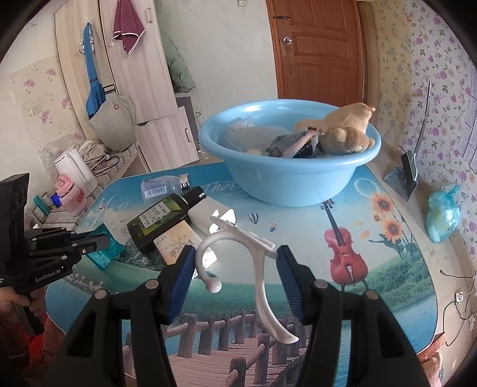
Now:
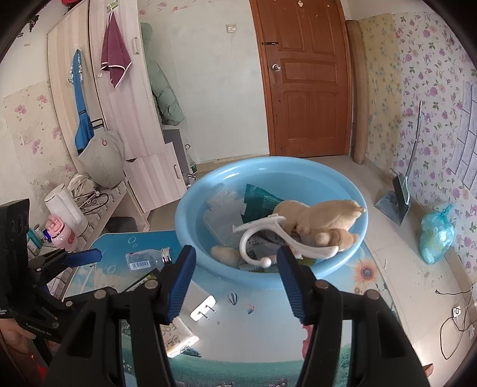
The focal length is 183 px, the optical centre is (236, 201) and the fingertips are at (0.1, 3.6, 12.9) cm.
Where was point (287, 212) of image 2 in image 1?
[306, 124]
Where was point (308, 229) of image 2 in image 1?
[326, 128]
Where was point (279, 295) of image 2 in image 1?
[302, 214]
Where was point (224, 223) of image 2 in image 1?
[244, 140]
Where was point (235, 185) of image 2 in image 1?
[253, 120]
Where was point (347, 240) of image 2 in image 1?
[363, 138]
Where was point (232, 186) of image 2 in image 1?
[250, 120]
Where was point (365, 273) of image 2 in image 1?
[382, 204]
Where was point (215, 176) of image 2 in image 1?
[233, 111]
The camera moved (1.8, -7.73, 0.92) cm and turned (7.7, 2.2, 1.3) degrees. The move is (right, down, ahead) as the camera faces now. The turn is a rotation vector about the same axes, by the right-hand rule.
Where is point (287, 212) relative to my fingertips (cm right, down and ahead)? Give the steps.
Match in image 1: (306, 124)
Lens distortion: too large to triangulate
Depth ≈ 18.5 cm
Right of the camera ≈ 5.3 cm
Down from the camera ≈ 1.2 cm
From the fingertips = (right, down, depth) − fingertips = (5.3, 1.2, 18.5) − (0.1, 3.6, 12.9) = (5.2, -2.4, 5.6) cm
If I closed now, would that point be between the fingertips? no
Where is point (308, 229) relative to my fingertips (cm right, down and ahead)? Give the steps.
Match in image 1: (326, 128)
Lens distortion: too large to triangulate
Depth ≈ 15.0 cm
Right of the camera ≈ 6.3 cm
Down from the camera ≈ 2.5 cm
From the fingertips = (right, down, depth) − fingertips = (6.3, 2.5, 15.0) − (0.1, 3.6, 12.9) = (6.2, -1.1, 2.1) cm
If I closed now, would that point be between the fingertips? no
